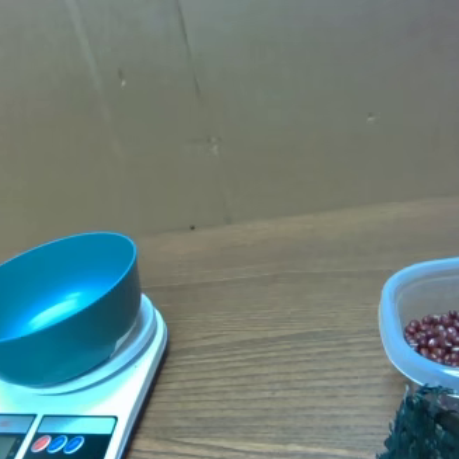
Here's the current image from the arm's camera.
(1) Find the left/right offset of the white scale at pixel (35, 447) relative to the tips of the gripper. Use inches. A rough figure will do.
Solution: Something like 4 inches left.
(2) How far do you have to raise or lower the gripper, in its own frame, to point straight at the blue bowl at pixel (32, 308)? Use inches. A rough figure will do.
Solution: The gripper should go 7 inches down.
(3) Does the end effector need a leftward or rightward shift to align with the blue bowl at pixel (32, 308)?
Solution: Hmm, left.
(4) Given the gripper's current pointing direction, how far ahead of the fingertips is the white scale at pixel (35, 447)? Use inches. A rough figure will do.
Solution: 7 inches forward.
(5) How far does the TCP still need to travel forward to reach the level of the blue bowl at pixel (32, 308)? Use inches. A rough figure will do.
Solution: Around 13 inches forward.
